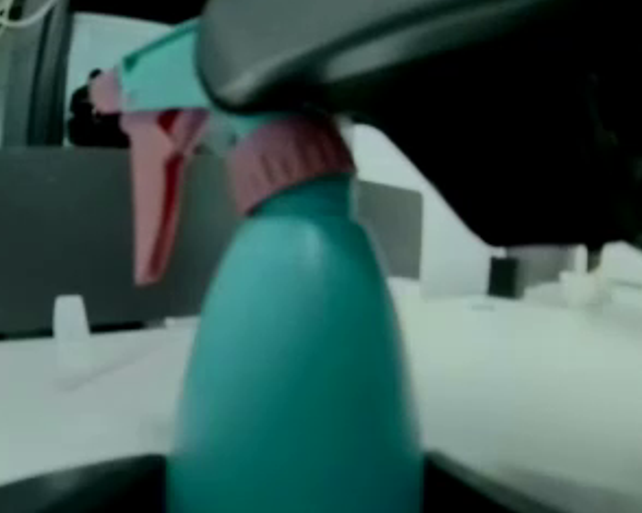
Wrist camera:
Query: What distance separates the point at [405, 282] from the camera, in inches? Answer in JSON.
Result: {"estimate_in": 16.3}
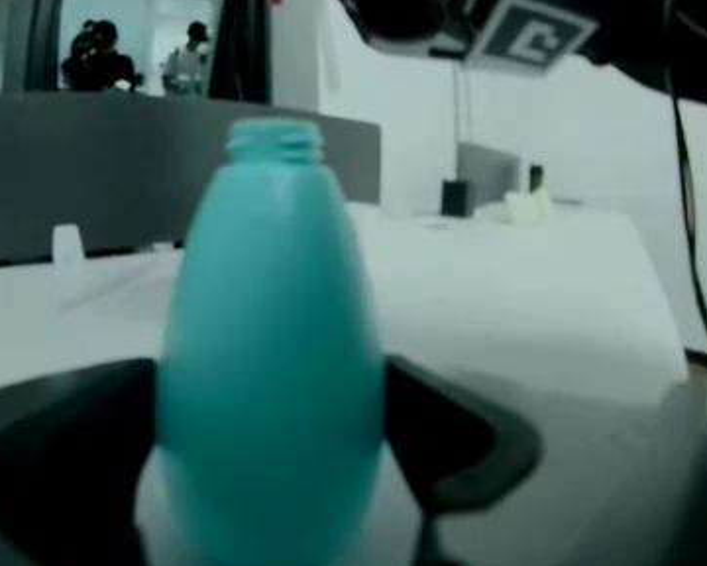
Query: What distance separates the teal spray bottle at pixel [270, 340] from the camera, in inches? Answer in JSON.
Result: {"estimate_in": 2.4}
